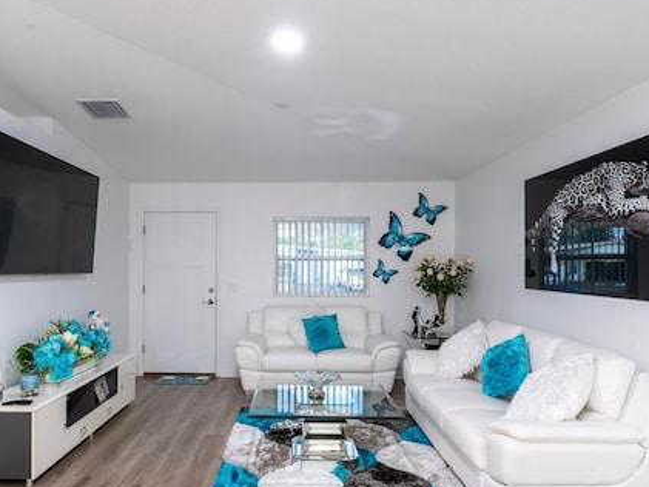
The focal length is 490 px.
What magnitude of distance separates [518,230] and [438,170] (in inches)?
55.5

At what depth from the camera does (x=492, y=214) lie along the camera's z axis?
4.82 metres

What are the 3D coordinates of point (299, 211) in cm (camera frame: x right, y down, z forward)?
(-31, -37, 581)

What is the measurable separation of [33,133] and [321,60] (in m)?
2.30

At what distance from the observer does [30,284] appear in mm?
3442

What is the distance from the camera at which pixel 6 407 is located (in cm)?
266

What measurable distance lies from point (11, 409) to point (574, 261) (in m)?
3.61

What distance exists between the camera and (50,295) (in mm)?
3725

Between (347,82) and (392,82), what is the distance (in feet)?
0.95

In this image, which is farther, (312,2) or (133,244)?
(133,244)

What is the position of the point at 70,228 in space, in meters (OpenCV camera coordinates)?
(-2.08, -0.12, 3.79)

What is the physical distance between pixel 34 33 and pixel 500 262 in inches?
160

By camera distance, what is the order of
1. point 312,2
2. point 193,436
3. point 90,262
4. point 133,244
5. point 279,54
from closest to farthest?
point 312,2 < point 279,54 < point 193,436 < point 90,262 < point 133,244

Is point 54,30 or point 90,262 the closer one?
point 54,30

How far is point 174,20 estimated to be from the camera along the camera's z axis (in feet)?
8.66

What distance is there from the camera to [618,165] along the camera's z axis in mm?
2992

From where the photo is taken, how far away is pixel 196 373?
5640mm

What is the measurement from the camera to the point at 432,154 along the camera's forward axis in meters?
4.87

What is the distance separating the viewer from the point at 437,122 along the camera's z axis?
4.00 meters

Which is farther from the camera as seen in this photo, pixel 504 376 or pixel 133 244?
pixel 133 244

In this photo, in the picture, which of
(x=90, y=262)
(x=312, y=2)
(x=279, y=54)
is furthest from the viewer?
(x=90, y=262)

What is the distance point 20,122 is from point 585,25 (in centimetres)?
354

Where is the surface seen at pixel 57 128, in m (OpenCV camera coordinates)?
(-2.30, -0.99, 4.00)
